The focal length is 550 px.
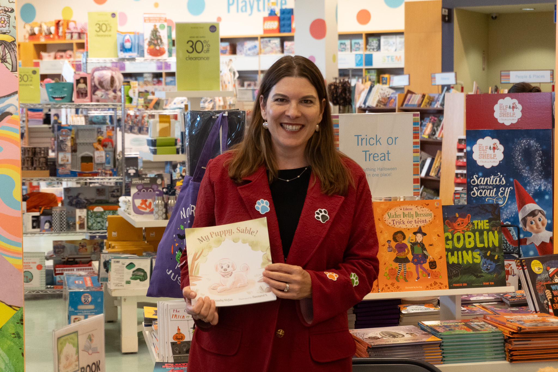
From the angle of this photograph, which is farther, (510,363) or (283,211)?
(510,363)

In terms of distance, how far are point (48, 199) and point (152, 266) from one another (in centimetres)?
228

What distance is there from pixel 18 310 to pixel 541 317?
7.31 feet

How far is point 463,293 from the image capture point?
2342 mm

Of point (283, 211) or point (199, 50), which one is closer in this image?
point (283, 211)

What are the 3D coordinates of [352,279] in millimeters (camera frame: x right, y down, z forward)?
(207, 263, 1548)

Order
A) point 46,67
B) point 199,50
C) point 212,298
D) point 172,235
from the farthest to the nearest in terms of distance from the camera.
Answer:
1. point 46,67
2. point 199,50
3. point 172,235
4. point 212,298

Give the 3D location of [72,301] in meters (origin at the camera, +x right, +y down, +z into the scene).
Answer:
(-1.41, 0.79, 3.75)

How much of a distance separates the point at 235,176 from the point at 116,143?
4.53m

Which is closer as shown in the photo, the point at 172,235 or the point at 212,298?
the point at 212,298

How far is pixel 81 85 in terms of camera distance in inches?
226

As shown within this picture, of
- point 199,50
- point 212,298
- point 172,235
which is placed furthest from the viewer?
point 199,50

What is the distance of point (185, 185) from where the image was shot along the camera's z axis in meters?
2.30

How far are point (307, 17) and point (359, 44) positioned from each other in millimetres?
3774

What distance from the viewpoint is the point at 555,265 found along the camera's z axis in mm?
2572

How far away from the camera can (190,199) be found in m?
2.25

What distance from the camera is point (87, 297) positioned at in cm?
375

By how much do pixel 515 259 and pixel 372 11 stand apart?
8.98 meters

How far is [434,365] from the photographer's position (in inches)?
83.0

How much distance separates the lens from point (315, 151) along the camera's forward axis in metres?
1.67

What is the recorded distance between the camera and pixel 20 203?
215cm

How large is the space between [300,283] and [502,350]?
137 centimetres

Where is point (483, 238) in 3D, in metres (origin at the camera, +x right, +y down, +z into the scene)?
(0.90, 0.23, 2.42)
